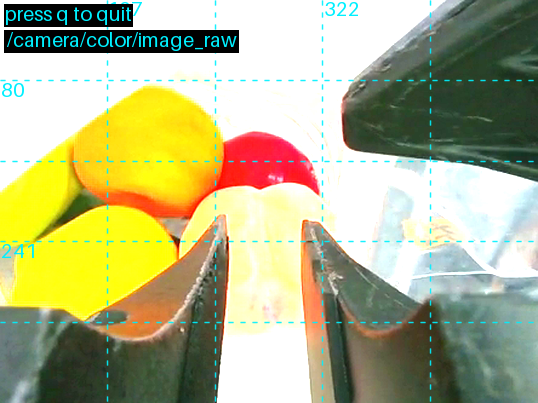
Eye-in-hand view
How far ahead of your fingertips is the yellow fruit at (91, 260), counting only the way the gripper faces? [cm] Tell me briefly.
Looks like 2.4 cm.
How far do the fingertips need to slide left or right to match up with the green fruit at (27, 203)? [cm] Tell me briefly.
About 12.4 cm left.
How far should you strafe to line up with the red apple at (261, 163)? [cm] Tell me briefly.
Probably 0.6 cm left.
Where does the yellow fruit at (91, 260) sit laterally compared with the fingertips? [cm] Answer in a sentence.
That's 8.2 cm left.
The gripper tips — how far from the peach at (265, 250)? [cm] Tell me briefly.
5.8 cm away.
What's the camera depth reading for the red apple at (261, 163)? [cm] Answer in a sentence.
It's roughly 26.1 cm from the lens.
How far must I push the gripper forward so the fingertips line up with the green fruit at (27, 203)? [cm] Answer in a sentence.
I'd say 5.9 cm.
